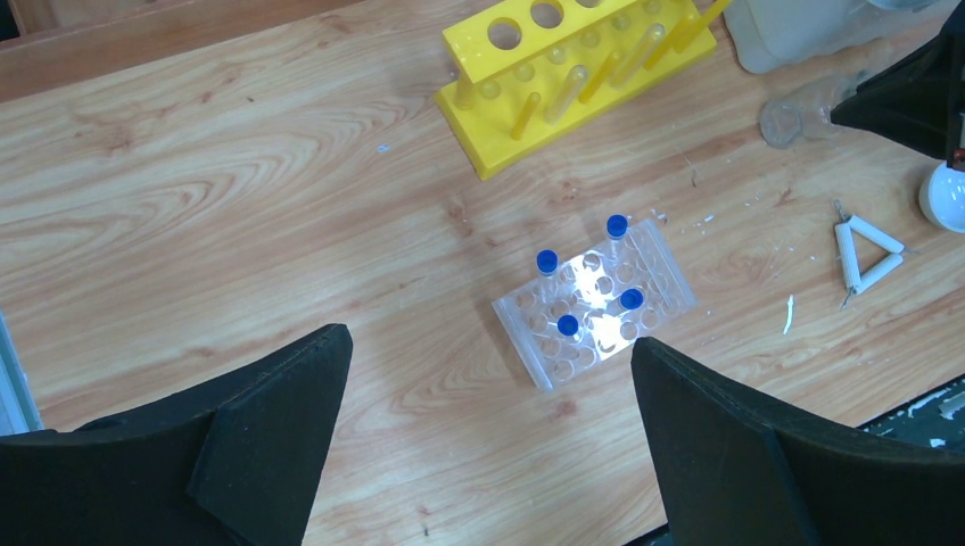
(1) I want to know the distance between the gripper fingertips and the blue cap at (568, 324).
Solution: 0.16 m.
